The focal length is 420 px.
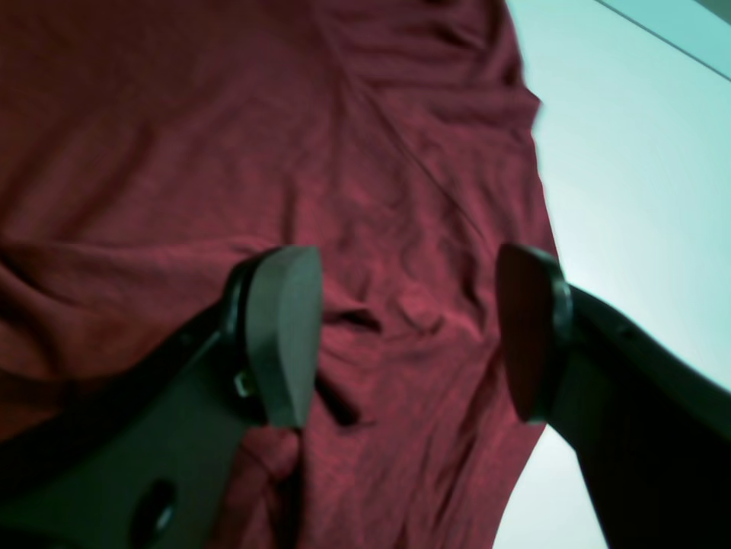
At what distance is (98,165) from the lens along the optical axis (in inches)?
7.56

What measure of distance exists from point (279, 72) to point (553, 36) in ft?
0.619

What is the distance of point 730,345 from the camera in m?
0.261

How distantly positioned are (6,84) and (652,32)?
399 mm

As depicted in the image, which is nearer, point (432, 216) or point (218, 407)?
point (218, 407)

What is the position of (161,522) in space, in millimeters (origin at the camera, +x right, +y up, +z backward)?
(-31, -38, -66)

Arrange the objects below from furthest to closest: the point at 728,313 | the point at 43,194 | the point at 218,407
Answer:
the point at 728,313
the point at 43,194
the point at 218,407

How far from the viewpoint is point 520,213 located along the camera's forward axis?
0.791 ft

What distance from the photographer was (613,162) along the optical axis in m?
0.265

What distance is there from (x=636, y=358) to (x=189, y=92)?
0.711ft

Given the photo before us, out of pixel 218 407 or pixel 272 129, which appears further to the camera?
pixel 272 129

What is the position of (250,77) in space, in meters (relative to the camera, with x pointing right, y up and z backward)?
(-0.057, 0.099, -0.216)

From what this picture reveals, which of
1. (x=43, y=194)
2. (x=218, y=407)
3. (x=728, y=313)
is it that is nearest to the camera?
(x=218, y=407)

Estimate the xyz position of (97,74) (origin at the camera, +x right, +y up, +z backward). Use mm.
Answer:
(-120, 90, -199)

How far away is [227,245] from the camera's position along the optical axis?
7.84 inches

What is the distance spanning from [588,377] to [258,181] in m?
0.177

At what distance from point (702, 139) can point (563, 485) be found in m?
0.270

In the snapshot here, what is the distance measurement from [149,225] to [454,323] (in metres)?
0.152

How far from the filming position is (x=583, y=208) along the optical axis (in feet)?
0.830

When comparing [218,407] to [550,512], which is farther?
[550,512]

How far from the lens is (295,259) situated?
0.295ft

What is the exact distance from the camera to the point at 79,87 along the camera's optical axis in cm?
19.6

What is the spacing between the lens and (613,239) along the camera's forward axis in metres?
0.254
